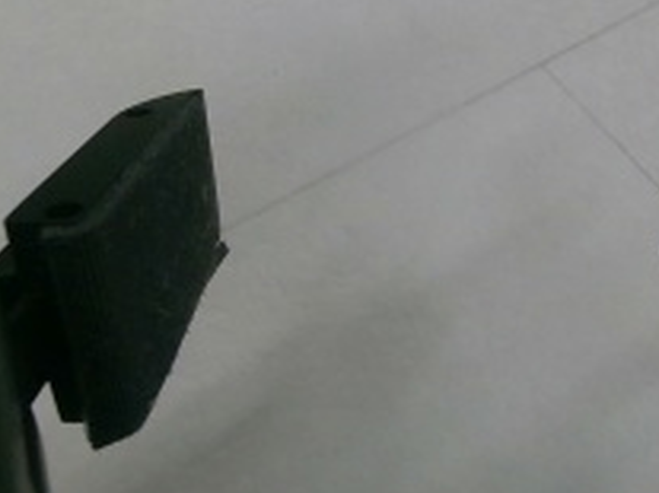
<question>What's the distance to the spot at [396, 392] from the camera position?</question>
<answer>13.6 centimetres from the camera.</answer>
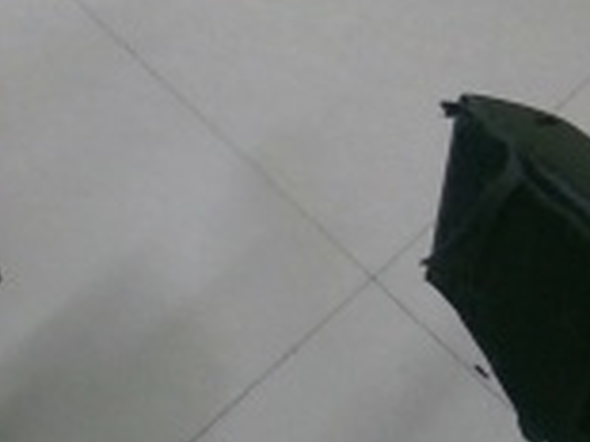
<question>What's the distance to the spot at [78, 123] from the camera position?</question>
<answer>14.8 centimetres from the camera.</answer>
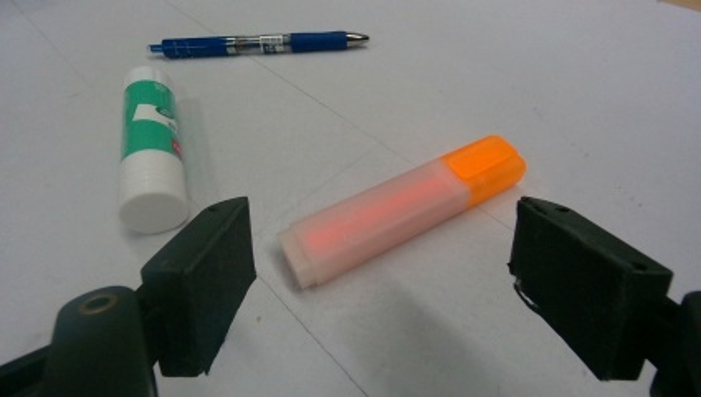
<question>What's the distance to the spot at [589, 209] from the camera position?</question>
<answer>16.7 centimetres from the camera.</answer>
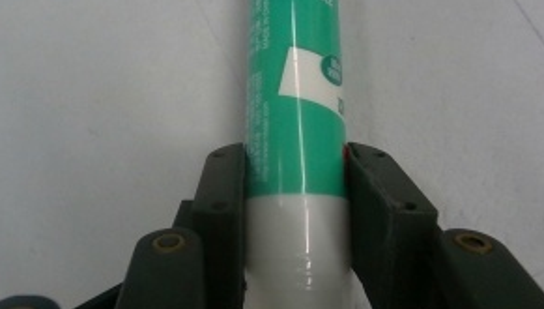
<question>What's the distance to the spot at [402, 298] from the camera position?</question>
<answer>7.2 centimetres from the camera.</answer>
